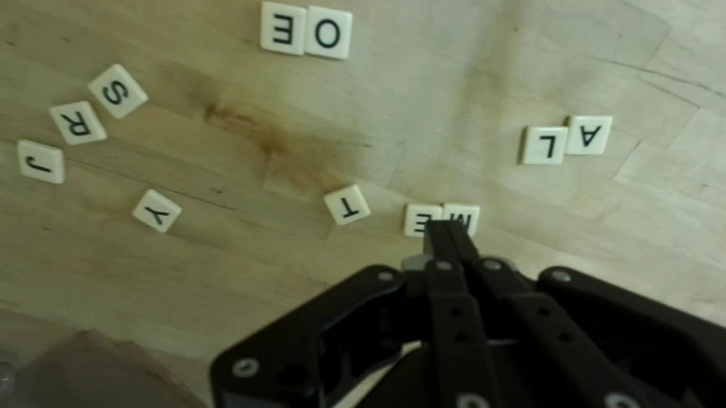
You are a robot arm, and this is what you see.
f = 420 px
| the surface at [653, 80] depth value (cm) | 18.8 |
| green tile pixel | not in the image |
| tile visible | yes |
